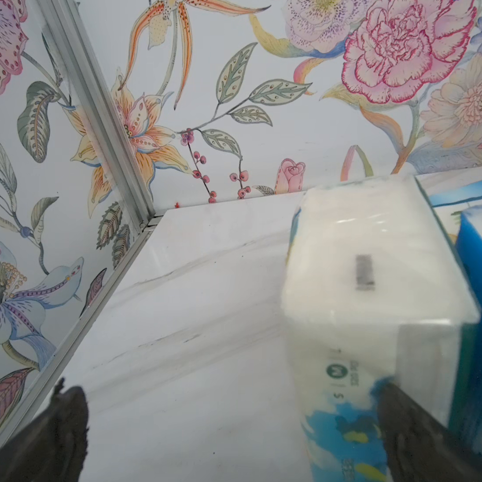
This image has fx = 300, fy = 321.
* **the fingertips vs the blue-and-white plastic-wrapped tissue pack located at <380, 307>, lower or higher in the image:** Lower
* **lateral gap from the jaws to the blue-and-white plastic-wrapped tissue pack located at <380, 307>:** Right: 3.8 centimetres
